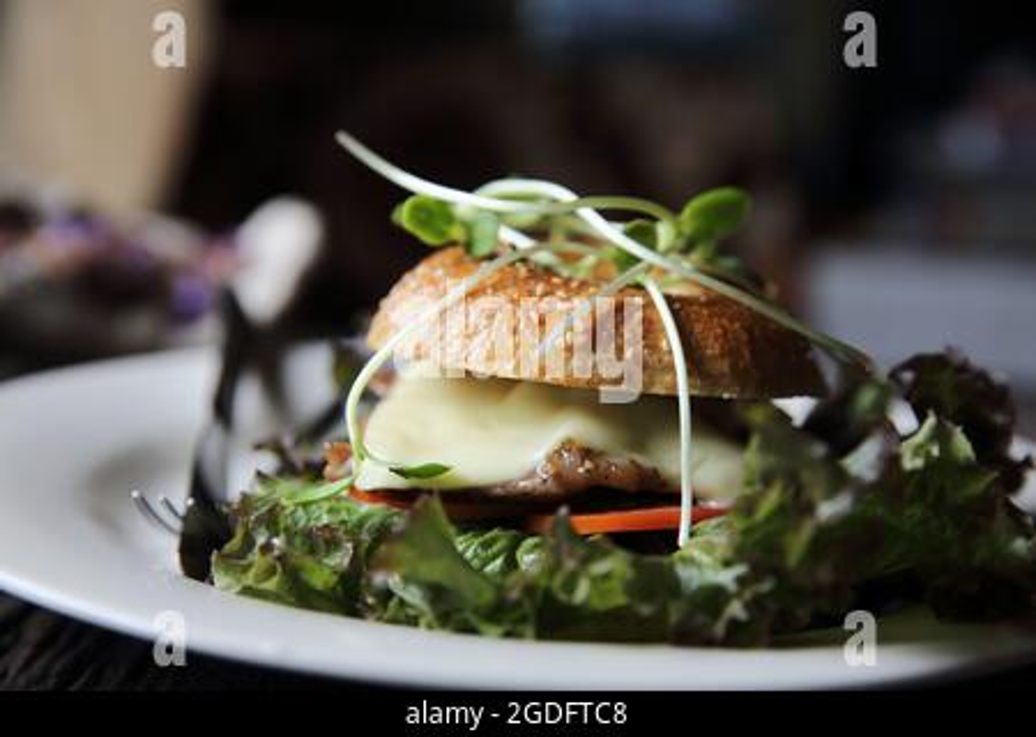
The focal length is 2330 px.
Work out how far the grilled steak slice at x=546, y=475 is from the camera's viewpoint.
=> Around 54.1 cm.
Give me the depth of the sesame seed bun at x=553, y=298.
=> 54.0 cm from the camera.
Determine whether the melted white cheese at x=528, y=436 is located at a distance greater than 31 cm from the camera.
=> Yes.
